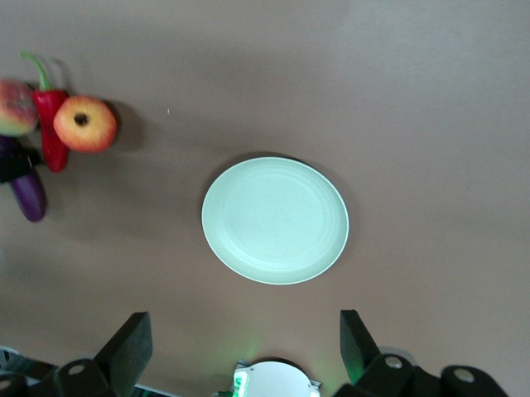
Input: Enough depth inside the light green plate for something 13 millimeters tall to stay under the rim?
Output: Yes
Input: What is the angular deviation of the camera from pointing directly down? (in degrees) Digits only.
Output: 28
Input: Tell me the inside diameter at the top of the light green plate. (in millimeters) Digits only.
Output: 210
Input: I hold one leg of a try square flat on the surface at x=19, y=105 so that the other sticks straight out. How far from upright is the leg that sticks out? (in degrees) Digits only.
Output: 67
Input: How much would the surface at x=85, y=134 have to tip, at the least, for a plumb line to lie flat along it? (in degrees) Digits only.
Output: 65
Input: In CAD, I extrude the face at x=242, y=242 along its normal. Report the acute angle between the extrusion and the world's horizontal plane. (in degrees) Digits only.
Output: 83
